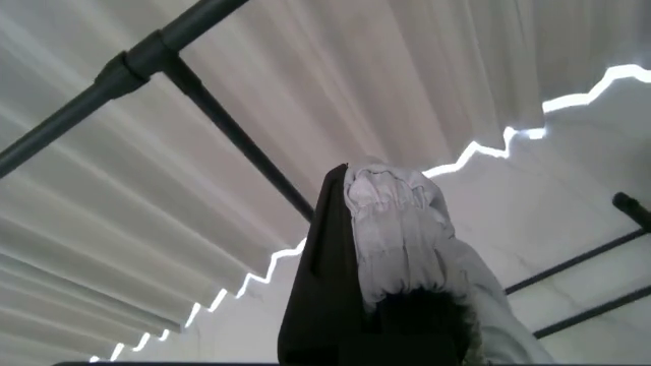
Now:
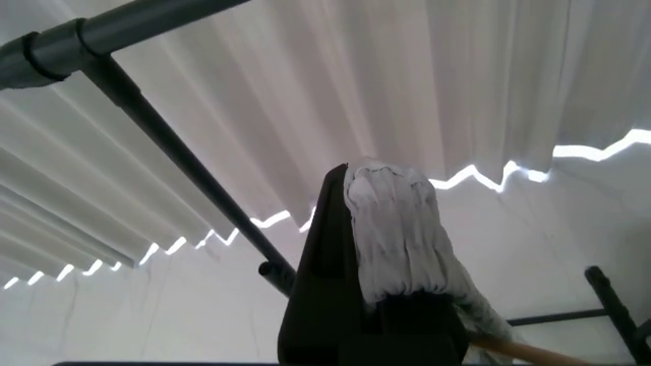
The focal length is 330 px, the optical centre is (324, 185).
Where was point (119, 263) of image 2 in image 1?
[166, 331]
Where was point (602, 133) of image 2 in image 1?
[581, 80]
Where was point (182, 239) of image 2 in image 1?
[222, 291]
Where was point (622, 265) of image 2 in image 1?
[644, 187]
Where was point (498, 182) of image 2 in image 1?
[503, 148]
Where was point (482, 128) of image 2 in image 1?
[471, 103]
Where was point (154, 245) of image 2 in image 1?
[196, 305]
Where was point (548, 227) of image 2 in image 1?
[563, 174]
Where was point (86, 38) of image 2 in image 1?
[165, 40]
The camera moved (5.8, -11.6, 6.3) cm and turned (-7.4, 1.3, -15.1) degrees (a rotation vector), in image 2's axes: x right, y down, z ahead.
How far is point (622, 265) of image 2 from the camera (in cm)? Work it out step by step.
Same point in image 1: (644, 187)
Lens distortion: small
Corrected for the turn = (644, 187) rotated by (7.4, -1.3, 15.1) degrees = (622, 225)
Shift in y = 225 - 265 = -40 px
Pixels from centre = 225 - 185 = 40 px
Depth = (focal length × move down - pixels from centre × move ahead) / shift = (330 × (-11.6) - 40 × 6.3) / (-40) = (-3828 - 252) / (-40) = -4080 / (-40) = 102.0 cm
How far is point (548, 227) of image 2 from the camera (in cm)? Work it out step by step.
Same point in image 1: (563, 174)
Lens distortion: small
Corrected for the turn = (563, 174) rotated by (7.4, -1.3, 15.1) degrees = (552, 193)
Shift in y = 193 - 227 = -34 px
Pixels from centre = 193 - 185 = 8 px
Depth = (focal length × move down - pixels from centre × move ahead) / shift = (330 × (-11.6) - 8 × 6.3) / (-34) = (-3828 - 50.4) / (-34) = -3878.4 / (-34) = 114.1 cm
